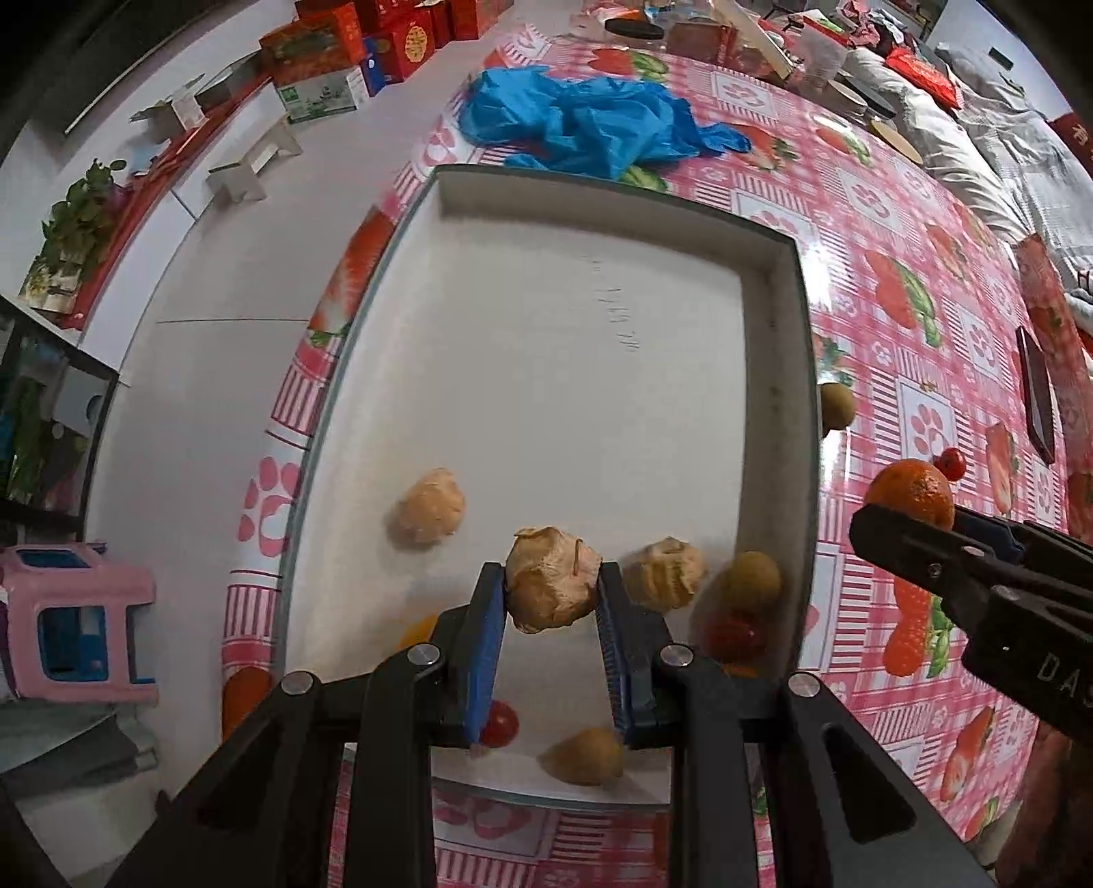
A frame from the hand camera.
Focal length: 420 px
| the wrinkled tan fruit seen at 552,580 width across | 0.025 m. |
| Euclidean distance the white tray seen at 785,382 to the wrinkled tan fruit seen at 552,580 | 0.166 m. |
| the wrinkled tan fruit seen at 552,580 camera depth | 0.108 m. |
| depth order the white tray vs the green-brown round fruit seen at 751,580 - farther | The white tray. |
